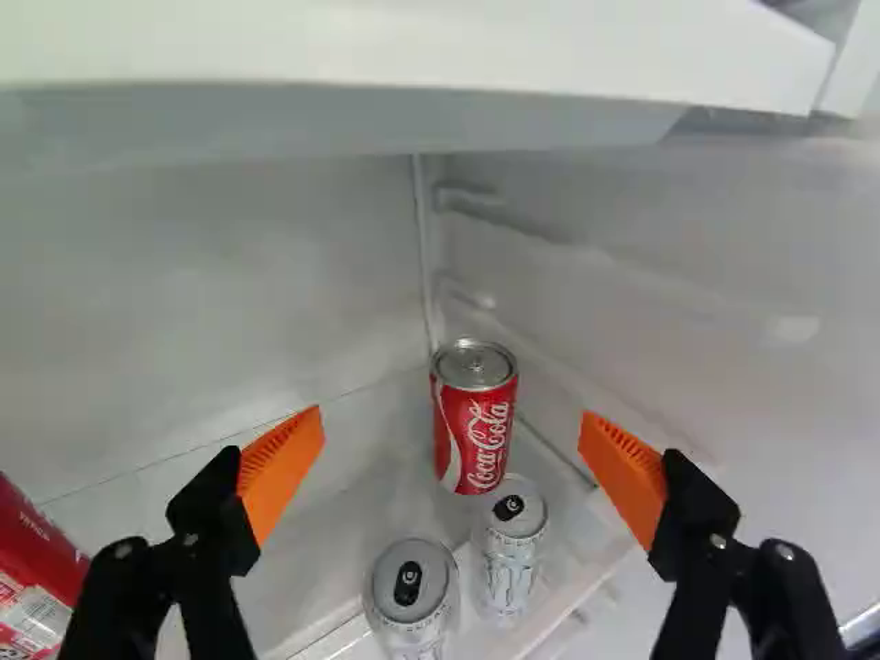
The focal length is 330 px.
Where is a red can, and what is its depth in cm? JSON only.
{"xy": [475, 377], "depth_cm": 19.6}
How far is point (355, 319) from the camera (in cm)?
32.4
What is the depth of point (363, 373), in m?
0.348
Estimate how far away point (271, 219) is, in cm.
25.8
